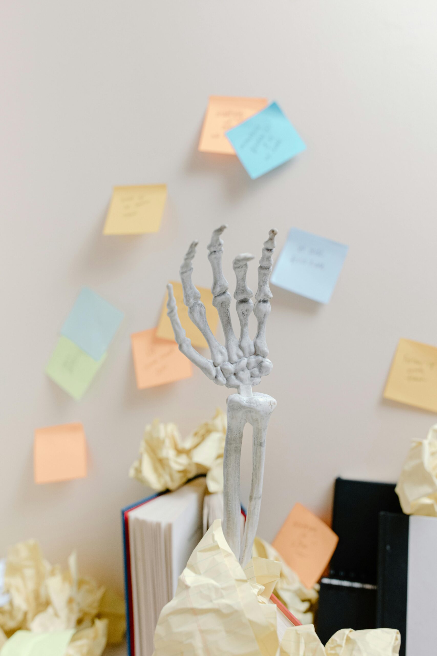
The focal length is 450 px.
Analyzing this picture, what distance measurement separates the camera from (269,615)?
357 mm

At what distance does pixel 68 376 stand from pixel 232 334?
49cm

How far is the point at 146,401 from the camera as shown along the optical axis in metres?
0.81

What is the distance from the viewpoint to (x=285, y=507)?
766 mm

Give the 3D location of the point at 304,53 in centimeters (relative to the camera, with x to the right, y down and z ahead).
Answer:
(14, -44, 73)

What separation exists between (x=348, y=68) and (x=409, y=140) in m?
0.15

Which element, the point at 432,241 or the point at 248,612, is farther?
the point at 432,241

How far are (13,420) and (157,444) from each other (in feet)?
1.08

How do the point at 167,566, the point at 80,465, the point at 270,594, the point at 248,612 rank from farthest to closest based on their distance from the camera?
the point at 80,465
the point at 167,566
the point at 270,594
the point at 248,612

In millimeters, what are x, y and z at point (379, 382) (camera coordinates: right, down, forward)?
(260, 88, 734)

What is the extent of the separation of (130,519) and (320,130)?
2.15 feet

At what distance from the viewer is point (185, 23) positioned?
0.77m

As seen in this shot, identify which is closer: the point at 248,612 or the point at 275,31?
the point at 248,612

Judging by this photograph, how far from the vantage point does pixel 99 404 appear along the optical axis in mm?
833

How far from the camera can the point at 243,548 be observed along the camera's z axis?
18.5 inches

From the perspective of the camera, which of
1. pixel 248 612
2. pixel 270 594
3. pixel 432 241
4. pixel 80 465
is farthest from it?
pixel 80 465

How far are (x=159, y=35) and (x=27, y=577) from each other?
3.04ft

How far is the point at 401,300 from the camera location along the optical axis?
72 centimetres

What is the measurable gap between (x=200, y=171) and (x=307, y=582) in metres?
0.70

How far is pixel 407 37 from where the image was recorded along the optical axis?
2.31ft

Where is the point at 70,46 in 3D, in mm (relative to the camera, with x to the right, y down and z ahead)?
(-262, -499, 806)

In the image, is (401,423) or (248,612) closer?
(248,612)

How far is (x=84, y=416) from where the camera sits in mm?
839
